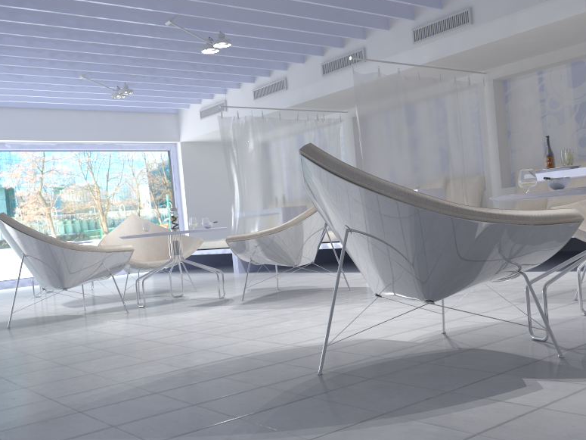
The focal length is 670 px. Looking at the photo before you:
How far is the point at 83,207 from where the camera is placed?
11.5m

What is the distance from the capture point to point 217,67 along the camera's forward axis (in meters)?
8.28

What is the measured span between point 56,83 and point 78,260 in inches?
174

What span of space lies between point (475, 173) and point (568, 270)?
4.93 m

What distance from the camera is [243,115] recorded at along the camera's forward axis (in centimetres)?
932

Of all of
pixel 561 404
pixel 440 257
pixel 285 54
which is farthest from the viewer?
pixel 285 54

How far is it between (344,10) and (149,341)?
15.0ft

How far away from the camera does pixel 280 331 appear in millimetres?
3182

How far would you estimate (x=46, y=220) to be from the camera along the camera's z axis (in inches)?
436

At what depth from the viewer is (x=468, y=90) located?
7242mm

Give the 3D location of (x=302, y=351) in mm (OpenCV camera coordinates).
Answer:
(36, 516, 2630)

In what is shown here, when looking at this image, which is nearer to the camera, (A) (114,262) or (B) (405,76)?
(A) (114,262)

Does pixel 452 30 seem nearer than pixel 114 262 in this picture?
No

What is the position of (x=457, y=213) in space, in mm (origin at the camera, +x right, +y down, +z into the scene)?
(469, -19, 1929)

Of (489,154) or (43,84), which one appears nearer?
(489,154)

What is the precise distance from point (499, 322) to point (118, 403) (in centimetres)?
167

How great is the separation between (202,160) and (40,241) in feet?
22.1

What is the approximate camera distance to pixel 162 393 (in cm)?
211

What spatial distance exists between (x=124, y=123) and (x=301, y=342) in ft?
26.3

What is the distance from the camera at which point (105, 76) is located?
8.10 m

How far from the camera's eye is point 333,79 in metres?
7.86

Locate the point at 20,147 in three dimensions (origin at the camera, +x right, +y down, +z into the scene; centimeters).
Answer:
(-379, -101, 928)

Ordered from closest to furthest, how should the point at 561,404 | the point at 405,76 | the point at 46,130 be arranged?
the point at 561,404
the point at 405,76
the point at 46,130
